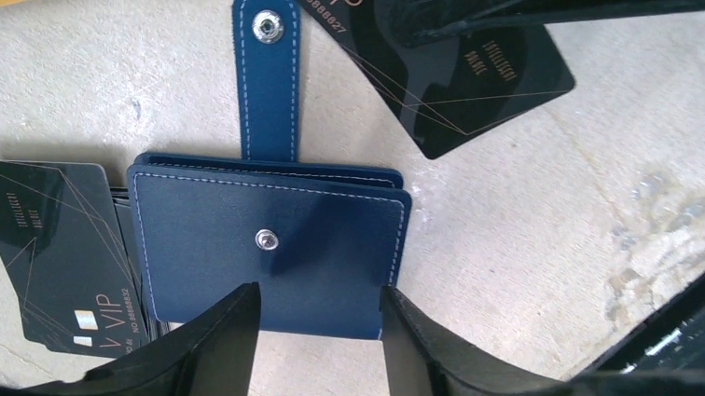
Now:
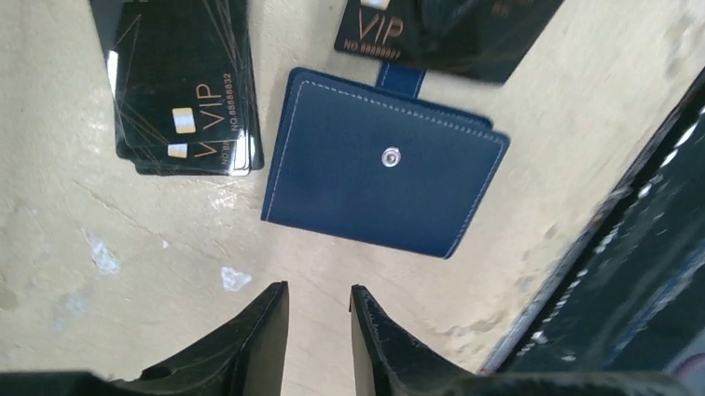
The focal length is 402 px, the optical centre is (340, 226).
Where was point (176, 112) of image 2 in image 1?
[78, 313]
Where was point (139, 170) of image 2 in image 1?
[49, 349]
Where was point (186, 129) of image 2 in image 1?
[88, 326]
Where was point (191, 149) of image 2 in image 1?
[96, 341]
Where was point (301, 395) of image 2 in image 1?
out of view
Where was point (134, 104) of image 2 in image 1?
[37, 304]
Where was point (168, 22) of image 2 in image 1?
[64, 245]
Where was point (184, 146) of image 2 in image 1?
[88, 338]
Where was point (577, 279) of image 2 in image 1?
out of view
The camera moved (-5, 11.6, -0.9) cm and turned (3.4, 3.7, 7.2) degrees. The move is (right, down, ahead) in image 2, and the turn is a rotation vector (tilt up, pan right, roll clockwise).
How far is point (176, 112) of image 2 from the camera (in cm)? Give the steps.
Match in image 1: (78, 313)
Lens distortion: small
Corrected for the turn = (78, 313) rotated by (-3.4, -3.7, -7.2) degrees = (50, 379)
Parallax in y = 379 - 112 = 267 px
Pixels from centre = 379 - 226 = 153 px
Depth = (focal length * move down - pixels from centre * move ahead) / parallax = (402 * 11.6 - 153 * (-0.9)) / 267 = (4663.2 - (-137.7)) / 267 = 4800.9 / 267 = 18.0 cm
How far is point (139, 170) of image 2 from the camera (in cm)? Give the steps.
Match in image 1: (49, 349)
Lens distortion: small
Corrected for the turn = (49, 349) rotated by (-3.4, -3.7, -7.2) degrees = (21, 423)
Parallax in y = 423 - 170 = 253 px
Pixels from centre = 423 - 226 = 197 px
Depth = (focal length * move down - pixels from centre * move ahead) / parallax = (402 * 11.6 - 197 * (-0.9)) / 253 = (4663.2 - (-177.3)) / 253 = 4840.5 / 253 = 19.1 cm
